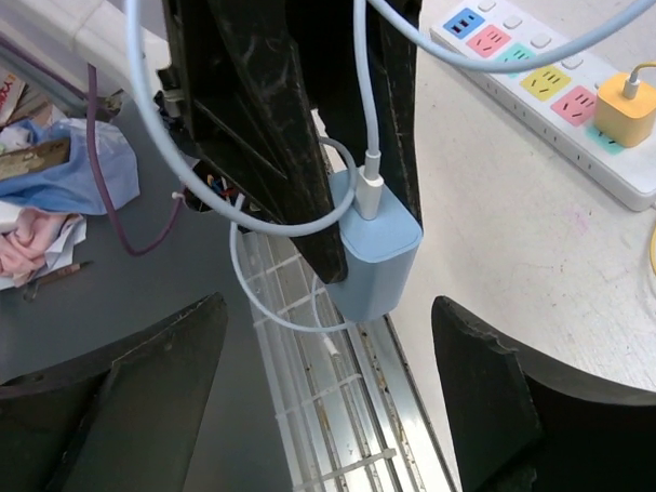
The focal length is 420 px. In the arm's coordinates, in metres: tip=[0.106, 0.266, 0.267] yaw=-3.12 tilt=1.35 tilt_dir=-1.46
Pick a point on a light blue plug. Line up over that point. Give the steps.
Light blue plug: at (380, 244)
Spot straight below the gripper: (345, 316)
Gap right in the image ≈ 0.023 m
Gap up in the image ≈ 0.014 m
Image right, in the arm's axes = (cos(yaw), sin(yaw)) = (cos(-3.12), sin(-3.12)) = (-1.000, -0.022)
Image up, in the arm's axes = (-sin(yaw), cos(yaw)) = (0.022, -1.000)
Move = gap right × image right + gap up × image up = 0.023 × (-1.000, -0.022) + 0.014 × (0.022, -1.000) = (-0.023, -0.015) m
New position = tip + move = (0.106, 0.266) + (-0.023, -0.015) = (0.083, 0.251) m
Length of the move = √((-0.023)² + (-0.015)²) = 0.027 m
Lined up already (within 0.02 m)? 0.027 ≥ 0.02, so no
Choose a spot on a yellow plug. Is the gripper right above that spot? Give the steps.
Yellow plug: at (625, 119)
Spot straight below the gripper: (345, 316)
Gap right in the image ≈ 0.168 m
Gap up in the image ≈ 0.184 m
Image right, in the arm's axes = (cos(yaw), sin(yaw)) = (cos(-3.12), sin(-3.12)) = (-1.000, -0.022)
Image up, in the arm's axes = (-sin(yaw), cos(yaw)) = (0.022, -1.000)
Move = gap right × image right + gap up × image up = 0.168 × (-1.000, -0.022) + 0.184 × (0.022, -1.000) = (-0.164, -0.188) m
New position = tip + move = (0.106, 0.266) + (-0.164, -0.188) = (-0.058, 0.078) m
Length of the move = √((-0.164)² + (-0.188)²) = 0.249 m
Lined up (within 0.02 m)? 0.249 ≥ 0.02, so no
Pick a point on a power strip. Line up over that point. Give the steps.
Power strip: at (551, 98)
Spot straight below the gripper: (345, 316)
Gap right in the image ≈ 0.129 m
Gap up in the image ≈ 0.251 m
Image right, in the arm's axes = (cos(yaw), sin(yaw)) = (cos(-3.12), sin(-3.12)) = (-1.000, -0.022)
Image up, in the arm's axes = (-sin(yaw), cos(yaw)) = (0.022, -1.000)
Move = gap right × image right + gap up × image up = 0.129 × (-1.000, -0.022) + 0.251 × (0.022, -1.000) = (-0.123, -0.254) m
New position = tip + move = (0.106, 0.266) + (-0.123, -0.254) = (-0.017, 0.012) m
Length of the move = √((-0.123)² + (-0.254)²) = 0.282 m
Lined up already (within 0.02 m)? 0.282 ≥ 0.02, so no
